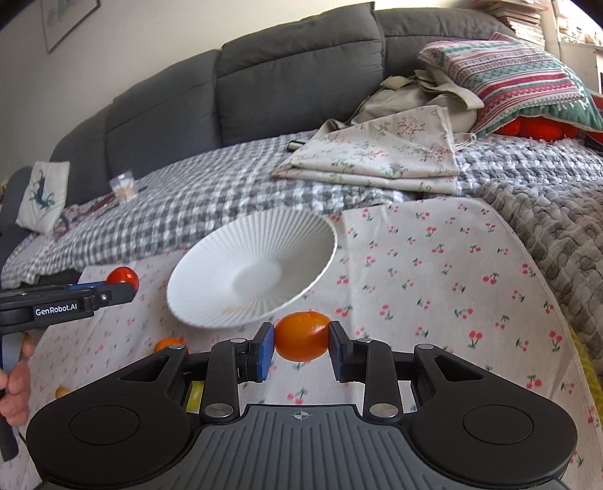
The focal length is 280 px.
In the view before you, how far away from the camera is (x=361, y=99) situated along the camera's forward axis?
2.377 ft

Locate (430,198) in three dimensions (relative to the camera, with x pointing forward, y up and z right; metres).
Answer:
(0.375, 0.092, 0.188)

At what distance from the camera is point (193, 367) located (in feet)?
0.273

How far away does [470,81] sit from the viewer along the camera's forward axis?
0.410 metres

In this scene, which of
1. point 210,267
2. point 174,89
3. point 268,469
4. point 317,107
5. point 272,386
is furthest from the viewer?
point 174,89

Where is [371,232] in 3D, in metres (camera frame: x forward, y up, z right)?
(0.366, 0.037, 0.092)

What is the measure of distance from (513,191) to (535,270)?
0.135 metres

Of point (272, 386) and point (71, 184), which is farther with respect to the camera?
point (71, 184)

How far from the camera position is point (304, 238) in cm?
36.3

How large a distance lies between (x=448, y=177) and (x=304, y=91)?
0.592 meters

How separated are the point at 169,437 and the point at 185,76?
1.178 m

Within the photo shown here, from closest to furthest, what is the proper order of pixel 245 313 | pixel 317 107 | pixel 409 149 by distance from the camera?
pixel 245 313 < pixel 409 149 < pixel 317 107

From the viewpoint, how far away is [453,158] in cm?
37.4

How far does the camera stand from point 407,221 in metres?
0.354

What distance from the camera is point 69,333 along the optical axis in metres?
0.369

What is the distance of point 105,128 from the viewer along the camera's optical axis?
3.192ft

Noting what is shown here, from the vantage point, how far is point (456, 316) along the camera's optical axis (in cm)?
23.1

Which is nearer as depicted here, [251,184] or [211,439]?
[211,439]

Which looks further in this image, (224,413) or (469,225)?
(469,225)

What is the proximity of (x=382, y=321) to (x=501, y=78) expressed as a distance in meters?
0.536

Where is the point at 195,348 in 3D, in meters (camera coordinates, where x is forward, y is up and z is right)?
(0.290, -0.099, -0.121)

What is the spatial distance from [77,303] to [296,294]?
0.626 feet

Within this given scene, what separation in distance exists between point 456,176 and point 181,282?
1.385ft
